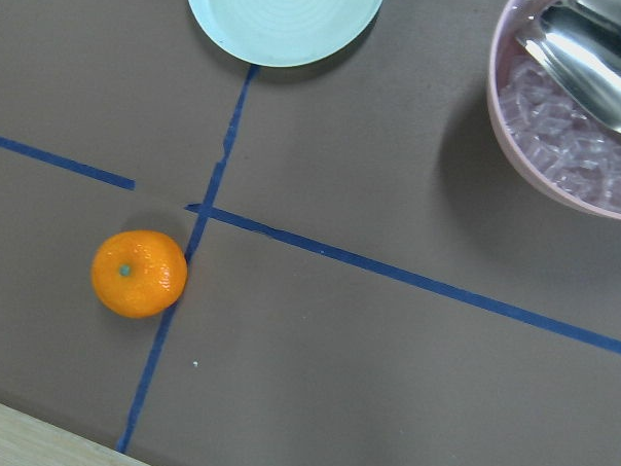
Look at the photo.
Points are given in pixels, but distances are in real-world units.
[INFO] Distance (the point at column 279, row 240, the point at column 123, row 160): 0.17 meters.
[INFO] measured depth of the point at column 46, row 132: 0.46 meters.
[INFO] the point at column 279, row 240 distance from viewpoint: 0.43 meters.
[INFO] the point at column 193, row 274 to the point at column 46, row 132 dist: 0.20 meters.
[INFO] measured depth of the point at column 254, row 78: 0.44 meters.
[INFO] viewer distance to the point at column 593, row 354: 0.39 meters.
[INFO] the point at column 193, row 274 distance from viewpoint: 0.44 meters.
